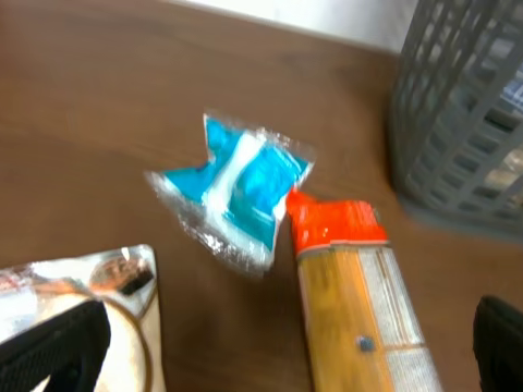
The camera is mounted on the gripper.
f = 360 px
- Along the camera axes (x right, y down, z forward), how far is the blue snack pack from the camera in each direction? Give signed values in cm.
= (-3.8, -0.1, 26.4)
